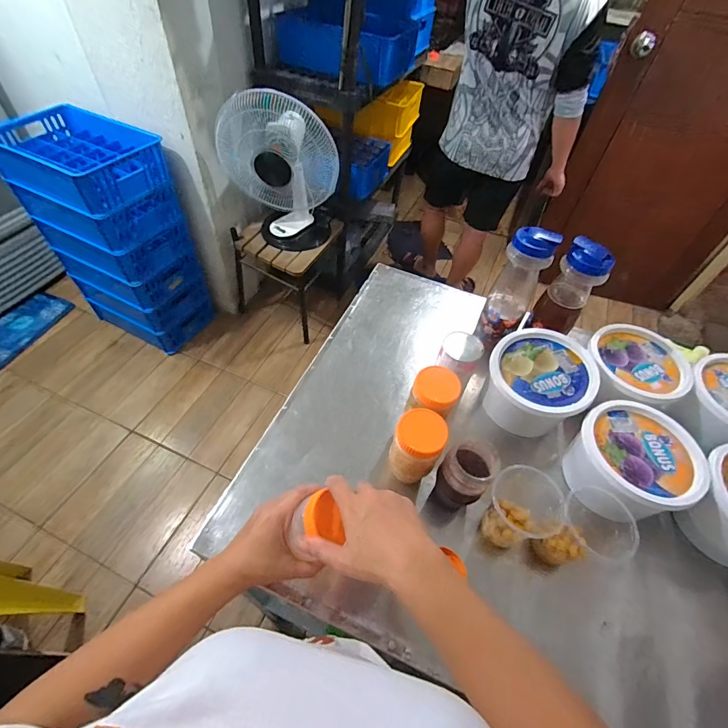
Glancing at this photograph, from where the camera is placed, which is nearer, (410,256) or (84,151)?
(84,151)

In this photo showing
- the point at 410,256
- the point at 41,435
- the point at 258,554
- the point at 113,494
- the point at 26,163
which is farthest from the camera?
the point at 410,256

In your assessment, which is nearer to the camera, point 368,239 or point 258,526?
point 258,526

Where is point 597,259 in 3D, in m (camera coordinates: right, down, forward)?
(0.396, -0.177, 0.659)

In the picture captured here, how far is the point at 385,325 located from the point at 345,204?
1.343 m

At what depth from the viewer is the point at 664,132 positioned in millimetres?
2000

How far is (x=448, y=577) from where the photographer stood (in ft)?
1.114

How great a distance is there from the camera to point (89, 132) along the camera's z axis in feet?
4.914

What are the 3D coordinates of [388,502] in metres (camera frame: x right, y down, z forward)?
(0.025, 0.143, 0.401)

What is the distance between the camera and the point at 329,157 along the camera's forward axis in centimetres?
150.9

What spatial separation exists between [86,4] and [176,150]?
0.446m

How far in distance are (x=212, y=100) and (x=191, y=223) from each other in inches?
18.74

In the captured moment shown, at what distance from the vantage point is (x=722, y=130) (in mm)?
1866

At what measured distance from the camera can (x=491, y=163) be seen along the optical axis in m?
1.574

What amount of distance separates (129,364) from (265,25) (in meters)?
1.561

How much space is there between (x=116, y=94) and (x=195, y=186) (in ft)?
1.270

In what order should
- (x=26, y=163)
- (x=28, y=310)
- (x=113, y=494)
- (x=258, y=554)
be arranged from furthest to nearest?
(x=28, y=310) → (x=113, y=494) → (x=26, y=163) → (x=258, y=554)

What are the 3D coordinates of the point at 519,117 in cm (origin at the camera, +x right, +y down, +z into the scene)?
(58.5, -92.7, 145.7)

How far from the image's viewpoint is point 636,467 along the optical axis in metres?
0.585

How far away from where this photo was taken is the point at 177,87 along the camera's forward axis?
1263 mm

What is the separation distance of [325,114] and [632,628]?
5.973 feet

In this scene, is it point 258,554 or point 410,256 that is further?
point 410,256

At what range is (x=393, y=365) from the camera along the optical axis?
0.817 m
